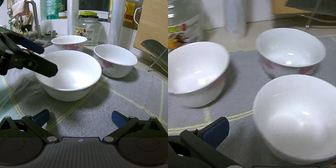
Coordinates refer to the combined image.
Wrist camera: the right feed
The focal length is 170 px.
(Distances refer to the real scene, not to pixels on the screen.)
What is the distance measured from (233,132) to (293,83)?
0.311 ft

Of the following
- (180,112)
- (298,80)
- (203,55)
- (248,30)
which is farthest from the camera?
(248,30)

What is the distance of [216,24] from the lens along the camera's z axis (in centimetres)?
40.9

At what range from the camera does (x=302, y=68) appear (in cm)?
22.3

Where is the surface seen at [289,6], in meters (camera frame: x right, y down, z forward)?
(0.074, -0.165, 0.333)

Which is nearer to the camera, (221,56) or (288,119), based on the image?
(288,119)

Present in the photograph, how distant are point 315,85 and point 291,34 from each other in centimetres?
12.9

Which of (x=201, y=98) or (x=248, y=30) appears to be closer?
(x=201, y=98)

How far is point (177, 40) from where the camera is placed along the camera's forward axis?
290 mm

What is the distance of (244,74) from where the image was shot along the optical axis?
28.4 centimetres

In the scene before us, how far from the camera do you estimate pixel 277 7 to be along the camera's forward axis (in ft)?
1.09

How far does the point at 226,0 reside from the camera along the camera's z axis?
12.02 inches

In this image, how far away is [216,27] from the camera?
1.361 feet

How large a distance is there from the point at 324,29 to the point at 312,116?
30.3 centimetres

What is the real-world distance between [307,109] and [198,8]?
0.868 feet

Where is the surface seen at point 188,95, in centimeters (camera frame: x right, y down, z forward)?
(-7.5, 1.4, 19.4)

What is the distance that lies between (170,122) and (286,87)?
6.49 inches

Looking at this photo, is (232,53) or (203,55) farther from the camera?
(232,53)

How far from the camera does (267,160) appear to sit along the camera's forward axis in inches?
7.11

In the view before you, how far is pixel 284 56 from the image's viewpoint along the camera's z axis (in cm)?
30.3

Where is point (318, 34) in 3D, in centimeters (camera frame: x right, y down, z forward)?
(15.9, -12.1, 38.4)

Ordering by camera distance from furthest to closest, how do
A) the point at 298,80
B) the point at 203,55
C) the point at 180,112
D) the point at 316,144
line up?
1. the point at 203,55
2. the point at 180,112
3. the point at 298,80
4. the point at 316,144

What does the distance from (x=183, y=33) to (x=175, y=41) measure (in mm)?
22
